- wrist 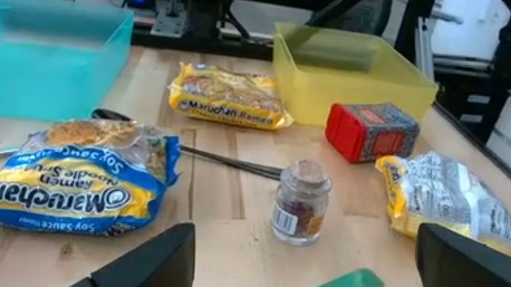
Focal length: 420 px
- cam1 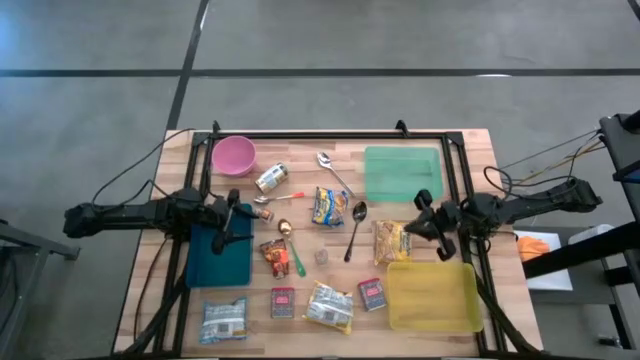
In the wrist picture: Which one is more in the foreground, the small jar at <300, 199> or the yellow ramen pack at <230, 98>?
small jar

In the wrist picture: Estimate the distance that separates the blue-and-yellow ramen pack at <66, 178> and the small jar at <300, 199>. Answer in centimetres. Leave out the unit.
17.0

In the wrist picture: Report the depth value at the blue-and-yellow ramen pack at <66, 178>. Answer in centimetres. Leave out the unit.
30.2

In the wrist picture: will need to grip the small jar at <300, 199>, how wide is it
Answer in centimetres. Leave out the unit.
3.9

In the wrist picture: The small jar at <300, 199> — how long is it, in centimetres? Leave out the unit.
6.6

